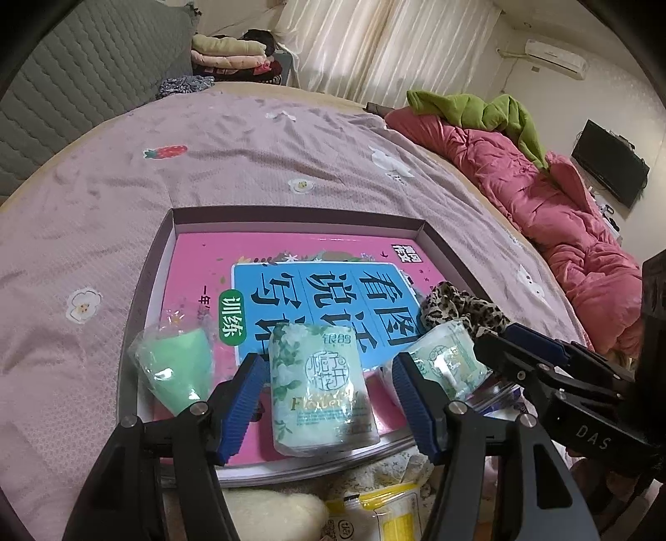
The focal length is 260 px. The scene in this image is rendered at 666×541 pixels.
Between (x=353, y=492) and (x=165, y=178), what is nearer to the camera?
(x=353, y=492)

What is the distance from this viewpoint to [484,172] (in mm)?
689

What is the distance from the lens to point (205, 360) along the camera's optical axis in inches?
4.81

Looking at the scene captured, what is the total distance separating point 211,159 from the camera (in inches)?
12.61

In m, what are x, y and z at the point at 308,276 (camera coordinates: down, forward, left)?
(-0.013, 0.227, 0.019)

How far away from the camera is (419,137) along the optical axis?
0.829m

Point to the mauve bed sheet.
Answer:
(249, 150)

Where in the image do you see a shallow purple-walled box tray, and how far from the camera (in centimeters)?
[291,214], 25.5 centimeters

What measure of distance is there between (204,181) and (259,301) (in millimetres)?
205

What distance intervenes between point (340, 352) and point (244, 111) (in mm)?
647

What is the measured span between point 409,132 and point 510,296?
2.735 feet

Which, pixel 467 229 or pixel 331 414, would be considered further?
pixel 467 229

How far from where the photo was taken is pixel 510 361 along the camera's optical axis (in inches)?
4.50

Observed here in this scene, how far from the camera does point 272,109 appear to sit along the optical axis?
56.1 centimetres

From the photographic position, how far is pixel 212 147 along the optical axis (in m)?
0.342

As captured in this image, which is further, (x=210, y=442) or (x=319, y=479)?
(x=319, y=479)

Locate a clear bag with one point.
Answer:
(177, 372)

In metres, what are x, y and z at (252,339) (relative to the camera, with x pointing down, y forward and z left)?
(0.034, 0.171, 0.054)

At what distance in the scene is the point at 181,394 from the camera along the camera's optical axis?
0.346 ft

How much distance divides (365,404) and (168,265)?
0.637 feet
